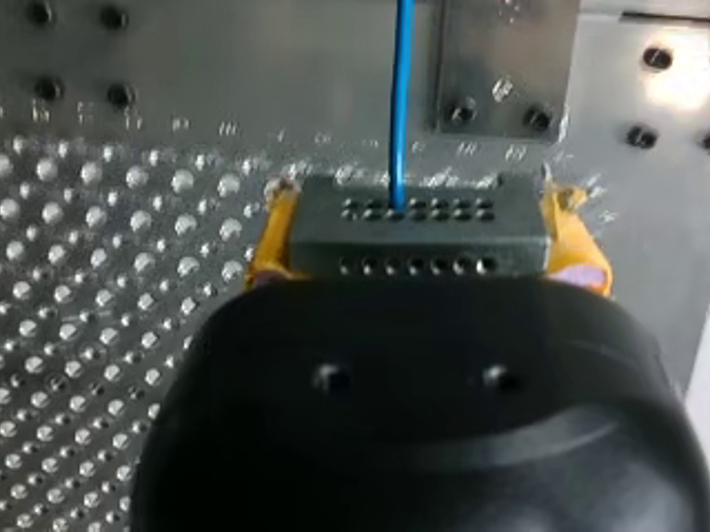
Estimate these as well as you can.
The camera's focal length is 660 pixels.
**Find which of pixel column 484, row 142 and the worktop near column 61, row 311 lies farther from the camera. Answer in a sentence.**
Comparing the worktop near column 61, row 311 and pixel column 484, row 142, the more distant object is the worktop near column 61, row 311.

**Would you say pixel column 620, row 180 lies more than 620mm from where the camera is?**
No

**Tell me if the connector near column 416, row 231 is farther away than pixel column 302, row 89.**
No

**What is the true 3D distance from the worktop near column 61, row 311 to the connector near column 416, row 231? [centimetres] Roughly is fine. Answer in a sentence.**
A straight line from the worktop near column 61, row 311 to the connector near column 416, row 231 would be 26cm long.

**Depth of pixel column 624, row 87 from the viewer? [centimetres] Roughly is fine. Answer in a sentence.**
Pixel column 624, row 87 has a depth from the camera of 26cm.

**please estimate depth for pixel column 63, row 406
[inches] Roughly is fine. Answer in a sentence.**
Seen from the camera, pixel column 63, row 406 lies at a depth of 14in.

